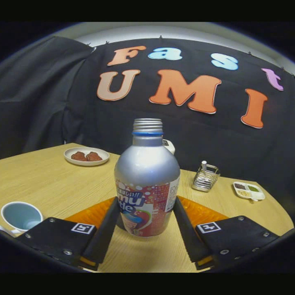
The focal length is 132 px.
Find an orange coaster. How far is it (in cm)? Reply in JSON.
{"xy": [201, 213], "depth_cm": 10.0}
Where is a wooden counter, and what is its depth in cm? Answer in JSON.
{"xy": [41, 184], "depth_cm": 28.7}
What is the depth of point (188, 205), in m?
0.122
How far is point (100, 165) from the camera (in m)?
0.529
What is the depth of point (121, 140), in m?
0.806
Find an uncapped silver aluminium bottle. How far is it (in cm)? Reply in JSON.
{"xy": [146, 180], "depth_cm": 10.6}
